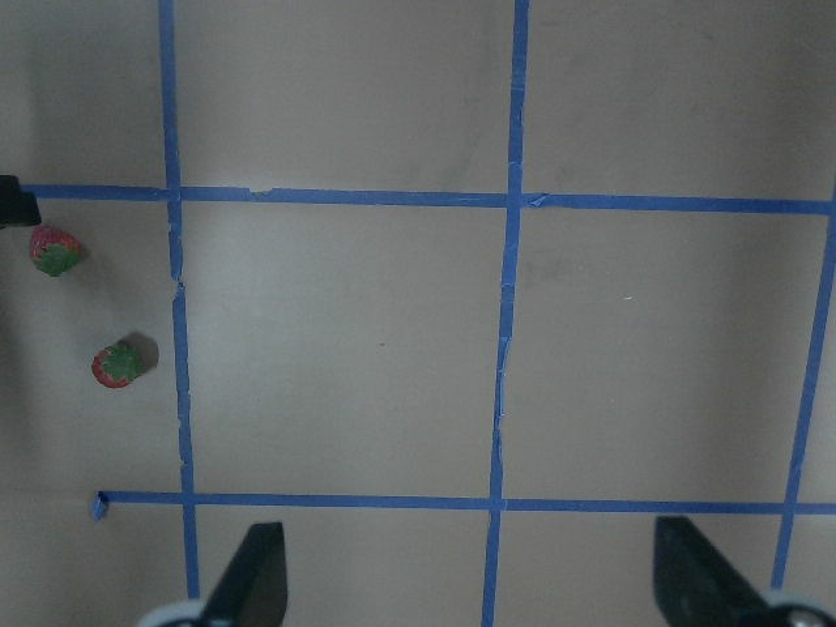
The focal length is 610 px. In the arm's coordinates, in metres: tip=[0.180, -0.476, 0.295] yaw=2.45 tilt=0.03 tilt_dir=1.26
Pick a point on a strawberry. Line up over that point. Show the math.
Strawberry: at (54, 248)
Where the gripper would land: (435, 339)
Gap right in the image ≈ -0.261 m
Gap up in the image ≈ 0.074 m
Image right, in the arm's axes = (cos(yaw), sin(yaw)) = (cos(2.45), sin(2.45)) = (-0.770, 0.638)
Image up, in the arm's axes = (-sin(yaw), cos(yaw)) = (-0.638, -0.770)
Move = gap right × image right + gap up × image up = -0.261 × (-0.770, 0.638) + 0.074 × (-0.638, -0.770) = (0.154, -0.223) m
New position = tip + move = (0.180, -0.476) + (0.154, -0.223) = (0.334, -0.699) m
Length of the move = √(0.154² + (-0.223)²) = 0.271 m
Lined up already (within 0.02 m)? 0.271 ≥ 0.02, so no
